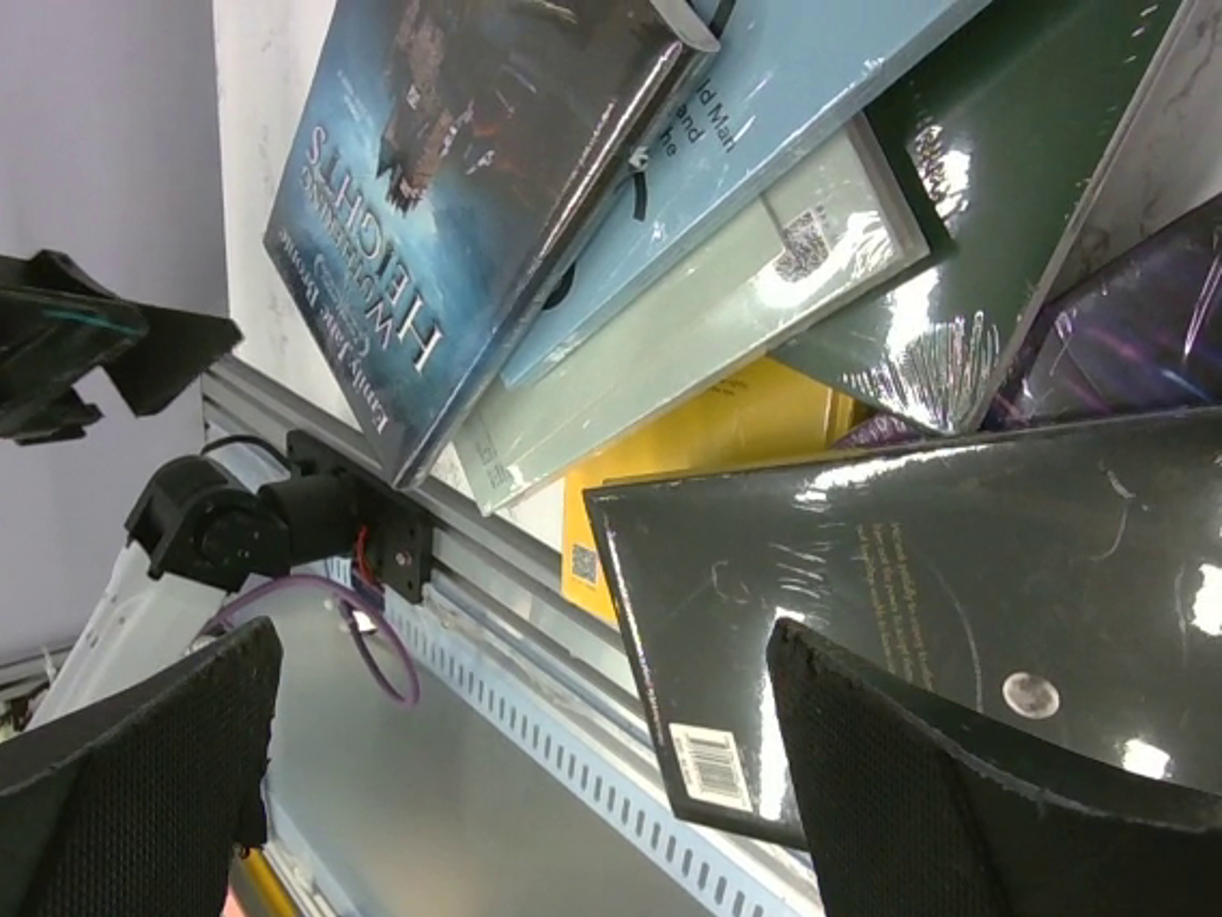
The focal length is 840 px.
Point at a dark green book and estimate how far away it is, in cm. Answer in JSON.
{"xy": [1010, 119], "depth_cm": 21.4}
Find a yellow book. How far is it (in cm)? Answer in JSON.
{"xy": [764, 414], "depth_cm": 32.2}
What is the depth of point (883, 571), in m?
0.252
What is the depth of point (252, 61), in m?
0.616
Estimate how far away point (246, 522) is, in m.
0.536
